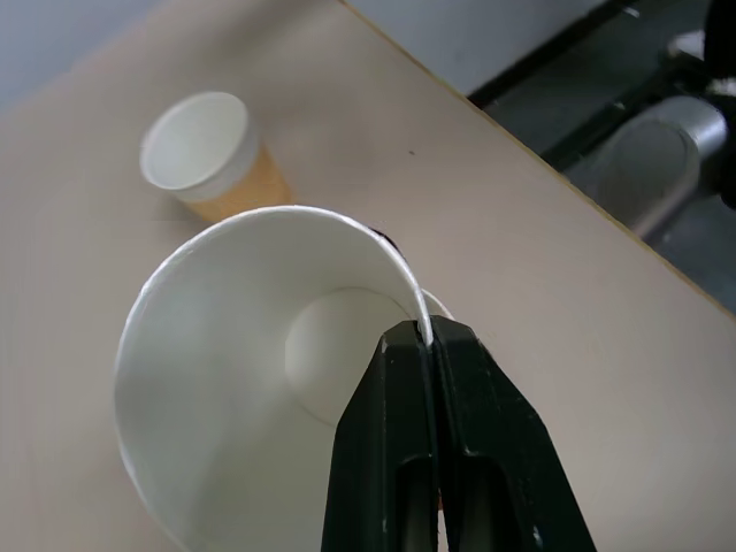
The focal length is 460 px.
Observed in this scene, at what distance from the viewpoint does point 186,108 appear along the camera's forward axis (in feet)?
0.88

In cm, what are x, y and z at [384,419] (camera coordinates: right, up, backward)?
(0.2, -2.0, -6.4)

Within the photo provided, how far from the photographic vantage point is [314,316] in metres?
0.16

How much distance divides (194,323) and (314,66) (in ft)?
0.99

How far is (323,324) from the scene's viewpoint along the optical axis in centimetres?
16.2

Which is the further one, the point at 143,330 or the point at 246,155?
the point at 246,155

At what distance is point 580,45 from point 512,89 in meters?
0.17

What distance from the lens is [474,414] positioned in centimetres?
6.4

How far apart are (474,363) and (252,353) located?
0.09 m

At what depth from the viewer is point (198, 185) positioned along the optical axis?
0.25 meters

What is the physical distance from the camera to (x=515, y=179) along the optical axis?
280 mm

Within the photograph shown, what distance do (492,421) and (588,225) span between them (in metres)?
0.23

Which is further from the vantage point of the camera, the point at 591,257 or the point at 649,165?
the point at 649,165

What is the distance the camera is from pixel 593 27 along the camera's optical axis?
0.97 meters

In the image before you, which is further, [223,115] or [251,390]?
[223,115]

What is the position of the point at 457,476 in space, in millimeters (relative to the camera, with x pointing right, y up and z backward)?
(12, -27, -61)

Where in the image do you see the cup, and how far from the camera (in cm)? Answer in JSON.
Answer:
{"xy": [231, 380], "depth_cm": 13.6}

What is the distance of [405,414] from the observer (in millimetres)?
65
